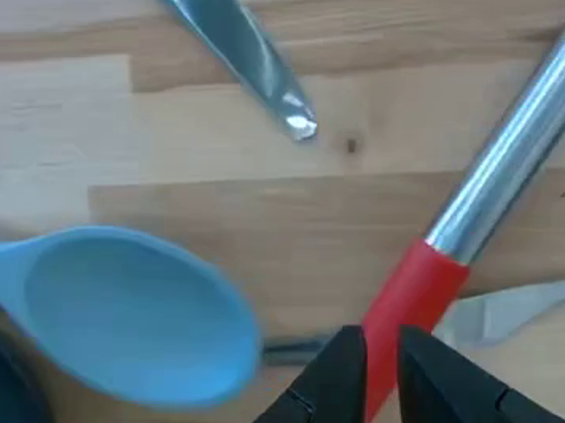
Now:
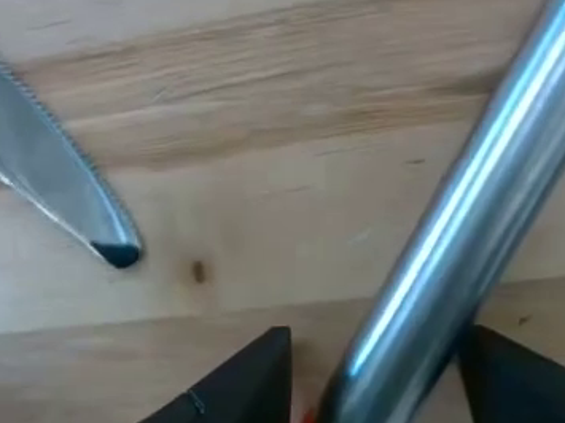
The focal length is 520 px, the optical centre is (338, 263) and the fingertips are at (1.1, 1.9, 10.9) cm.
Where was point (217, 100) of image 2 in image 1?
[379, 34]
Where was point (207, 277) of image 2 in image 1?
[357, 150]
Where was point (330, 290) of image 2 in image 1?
[437, 164]
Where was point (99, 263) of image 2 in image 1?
[286, 136]
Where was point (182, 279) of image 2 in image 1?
[340, 150]
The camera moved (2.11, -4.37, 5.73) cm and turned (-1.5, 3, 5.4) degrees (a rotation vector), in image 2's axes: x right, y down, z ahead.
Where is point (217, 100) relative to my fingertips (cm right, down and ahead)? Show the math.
Same point in image 1: (379, 34)
Lens distortion: small
With the camera's turn undone = (379, 34) rotated by (1.5, -3, -5.4) degrees = (329, 16)
Disparity in x = 329 − 217 = 112 px
Pixels from centre = 329 − 338 = -9 px
Depth = (focal length × move right − pixels from centre × move ahead) ÷ disparity = (520 × 2.11 − (-9) × 5.73) ÷ 112 = (1097.2 − (-51.57)) ÷ 112 = 1148.77 ÷ 112 = 10.3 cm
Right of the camera = (x − centre x) × depth ÷ focal length = (217 − 338) × 10.3 ÷ 520 = -2.4 cm
Down from the camera = (y − centre y) × depth ÷ focal length = (100 − 263) × 10.3 ÷ 520 = -3.2 cm
Offset = (right, down, depth) − fingertips = (-2.4, -3.2, 10.3) − (1.1, 1.9, 10.9) = (-3.5, -5.1, -0.6) cm
Between the fingers? no
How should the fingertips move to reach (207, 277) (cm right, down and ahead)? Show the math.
Same point in image 1: (357, 150)
Lens distortion: small
With the camera's turn undone = (357, 150) rotated by (1.5, -3, -5.4) degrees = (318, 136)
Disparity in y = 136 − 277 = -141 px
Pixels from centre = 136 − 263 = -127 px
Depth = (focal length × move down − pixels from centre × move ahead) ÷ disparity = (520 × (-4.37) − (-127) × 5.73) ÷ (-141) = (-2272.4 − (-727.71)) ÷ (-141) = -1544.69 ÷ (-141) = 11.0 cm
Right of the camera = (x − centre x) × depth ÷ focal length = (207 − 338) × 11.0 ÷ 520 = -2.8 cm
Down from the camera = (y − centre y) × depth ÷ focal length = (277 − 263) × 11.0 ÷ 520 = 0.3 cm
Offset = (right, down, depth) − fingertips = (-2.8, 0.3, 11.0) − (1.1, 1.9, 10.9) = (-3.9, -1.6, 0.1) cm
Between the fingers? maybe
